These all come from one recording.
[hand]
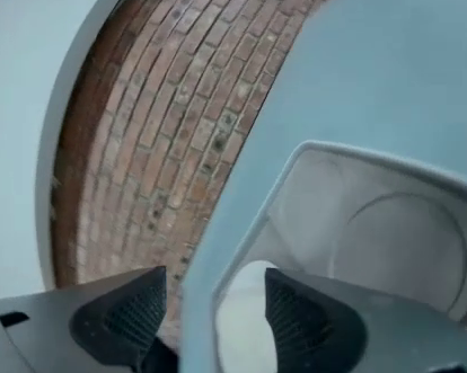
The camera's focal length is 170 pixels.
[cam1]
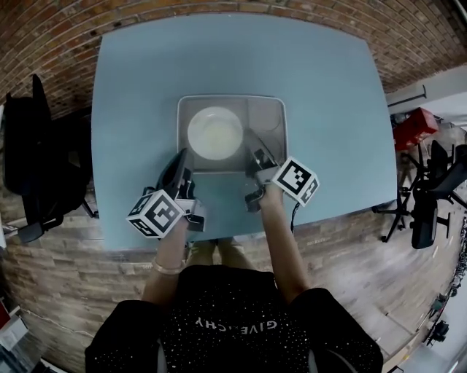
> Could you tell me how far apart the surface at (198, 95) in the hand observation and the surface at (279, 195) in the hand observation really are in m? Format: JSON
{"estimate_m": 0.501}
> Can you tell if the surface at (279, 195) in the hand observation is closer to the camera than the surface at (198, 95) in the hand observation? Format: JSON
{"estimate": true}
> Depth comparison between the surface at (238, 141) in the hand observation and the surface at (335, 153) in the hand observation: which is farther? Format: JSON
{"estimate": "surface at (238, 141) in the hand observation"}
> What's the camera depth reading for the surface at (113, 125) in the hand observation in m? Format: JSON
{"estimate_m": 0.524}
